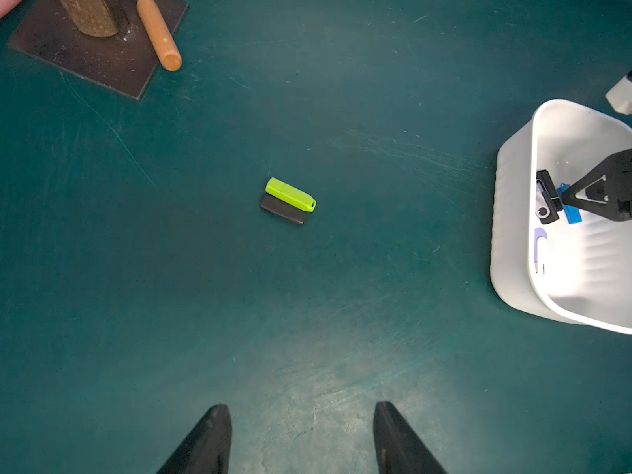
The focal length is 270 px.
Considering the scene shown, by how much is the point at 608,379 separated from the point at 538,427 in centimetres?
11.9

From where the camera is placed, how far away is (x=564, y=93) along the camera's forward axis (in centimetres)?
42.7

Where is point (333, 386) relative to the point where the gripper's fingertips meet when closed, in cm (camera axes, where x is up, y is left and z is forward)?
(-9.1, -2.1, 17.7)

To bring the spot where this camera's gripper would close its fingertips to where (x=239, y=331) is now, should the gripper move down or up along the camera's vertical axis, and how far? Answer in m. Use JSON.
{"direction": "down", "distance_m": 0.037}

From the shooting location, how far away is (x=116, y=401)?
0.758 feet

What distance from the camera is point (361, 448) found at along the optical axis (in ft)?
0.861

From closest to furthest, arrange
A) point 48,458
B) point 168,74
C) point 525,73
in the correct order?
point 48,458 < point 168,74 < point 525,73

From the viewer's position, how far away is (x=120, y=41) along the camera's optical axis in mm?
303

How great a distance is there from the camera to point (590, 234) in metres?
0.372

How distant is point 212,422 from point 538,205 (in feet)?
1.466

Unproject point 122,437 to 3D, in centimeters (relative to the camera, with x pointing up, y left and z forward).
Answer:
(-17.0, 17.6, 22.6)

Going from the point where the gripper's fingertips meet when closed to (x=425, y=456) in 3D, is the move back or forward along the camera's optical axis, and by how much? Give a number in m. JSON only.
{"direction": "back", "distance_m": 0.028}

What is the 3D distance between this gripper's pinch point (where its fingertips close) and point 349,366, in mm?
203

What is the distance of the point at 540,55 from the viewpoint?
1.426 ft

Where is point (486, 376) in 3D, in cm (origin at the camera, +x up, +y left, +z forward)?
(-15.0, -19.4, 30.6)

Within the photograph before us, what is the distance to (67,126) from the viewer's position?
0.274m

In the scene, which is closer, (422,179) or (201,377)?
(201,377)

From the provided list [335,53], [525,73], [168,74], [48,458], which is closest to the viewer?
[48,458]

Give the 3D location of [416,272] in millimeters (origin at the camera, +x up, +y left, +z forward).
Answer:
(-40, -118, 317)

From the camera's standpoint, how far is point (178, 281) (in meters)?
0.263

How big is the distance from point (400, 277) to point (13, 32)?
1.627ft

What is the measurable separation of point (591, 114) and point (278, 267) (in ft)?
1.397

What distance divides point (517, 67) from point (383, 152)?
0.268 meters

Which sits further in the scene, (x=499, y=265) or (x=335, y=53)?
(x=335, y=53)

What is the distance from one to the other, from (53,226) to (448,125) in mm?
474

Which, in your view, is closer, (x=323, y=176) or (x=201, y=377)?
(x=201, y=377)

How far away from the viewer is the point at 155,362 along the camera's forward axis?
0.244m
